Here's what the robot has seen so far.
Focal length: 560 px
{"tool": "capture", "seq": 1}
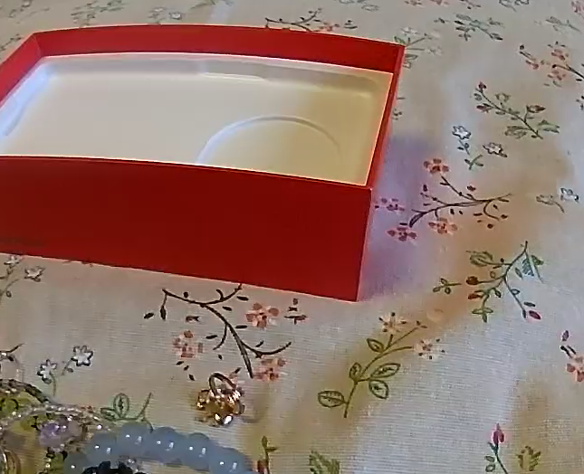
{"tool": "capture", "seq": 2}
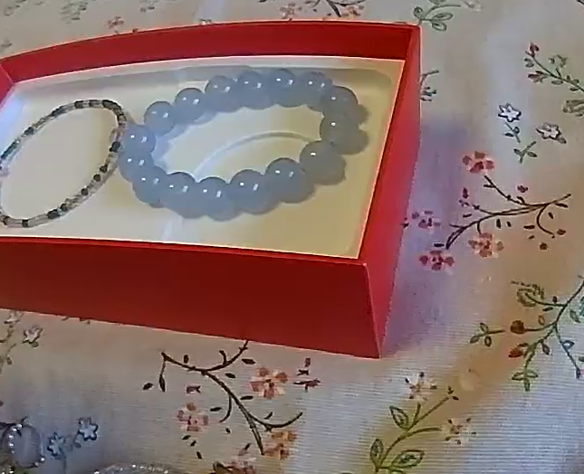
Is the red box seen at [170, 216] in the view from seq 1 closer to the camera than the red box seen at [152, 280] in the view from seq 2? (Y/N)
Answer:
N
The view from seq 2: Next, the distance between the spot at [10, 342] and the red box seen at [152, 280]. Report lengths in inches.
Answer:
roughly 3.7 inches
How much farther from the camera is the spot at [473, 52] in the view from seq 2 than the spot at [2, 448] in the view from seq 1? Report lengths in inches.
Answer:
2.3 inches
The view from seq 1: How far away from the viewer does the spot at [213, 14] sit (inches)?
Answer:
roughly 13.3 inches
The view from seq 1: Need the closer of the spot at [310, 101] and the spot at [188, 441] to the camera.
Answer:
the spot at [188, 441]
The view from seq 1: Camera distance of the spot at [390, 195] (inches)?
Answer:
roughly 9.6 inches
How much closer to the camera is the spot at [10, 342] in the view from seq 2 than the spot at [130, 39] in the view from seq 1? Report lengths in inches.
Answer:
1.6 inches
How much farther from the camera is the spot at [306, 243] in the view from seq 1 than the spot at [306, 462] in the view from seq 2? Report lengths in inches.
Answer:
1.2 inches
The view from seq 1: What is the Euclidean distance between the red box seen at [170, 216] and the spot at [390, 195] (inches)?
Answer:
roughly 4.0 inches
